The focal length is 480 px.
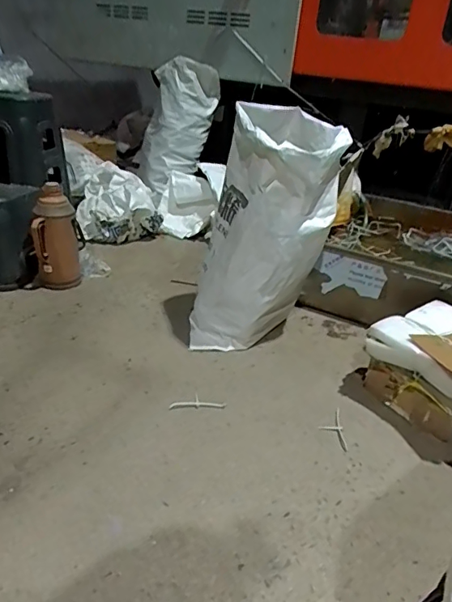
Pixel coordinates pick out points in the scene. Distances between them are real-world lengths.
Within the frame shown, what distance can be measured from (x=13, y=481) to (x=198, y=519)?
41.6 cm

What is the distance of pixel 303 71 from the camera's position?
7.801 ft

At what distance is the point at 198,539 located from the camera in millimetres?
969

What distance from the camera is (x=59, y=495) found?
3.408ft

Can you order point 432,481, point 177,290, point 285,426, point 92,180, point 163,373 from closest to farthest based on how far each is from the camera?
point 432,481, point 285,426, point 163,373, point 177,290, point 92,180

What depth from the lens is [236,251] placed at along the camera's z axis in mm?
1448

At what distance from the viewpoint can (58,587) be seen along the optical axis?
861 millimetres

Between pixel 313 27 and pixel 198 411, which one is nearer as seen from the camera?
pixel 198 411

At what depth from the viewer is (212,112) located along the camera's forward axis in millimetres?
2520

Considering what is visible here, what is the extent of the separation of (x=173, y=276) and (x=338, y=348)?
754 millimetres

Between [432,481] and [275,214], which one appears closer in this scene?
[432,481]

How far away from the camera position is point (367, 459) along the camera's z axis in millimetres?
1212

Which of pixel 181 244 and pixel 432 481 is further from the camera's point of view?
pixel 181 244

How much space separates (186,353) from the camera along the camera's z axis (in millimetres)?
1550

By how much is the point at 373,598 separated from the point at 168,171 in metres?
2.133

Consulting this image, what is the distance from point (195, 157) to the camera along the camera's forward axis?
261.2 centimetres

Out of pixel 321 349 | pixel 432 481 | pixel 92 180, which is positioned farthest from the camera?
pixel 92 180

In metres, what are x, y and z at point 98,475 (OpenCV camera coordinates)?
(-0.290, 0.396, 1.100)

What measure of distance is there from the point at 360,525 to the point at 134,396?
0.661m

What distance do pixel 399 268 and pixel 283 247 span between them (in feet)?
1.850

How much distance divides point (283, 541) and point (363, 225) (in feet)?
5.714

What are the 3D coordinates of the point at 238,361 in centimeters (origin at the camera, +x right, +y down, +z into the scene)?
(4.0, 19.1, 153.2)

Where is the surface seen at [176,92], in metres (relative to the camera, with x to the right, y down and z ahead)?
(-0.244, -1.022, 2.374)
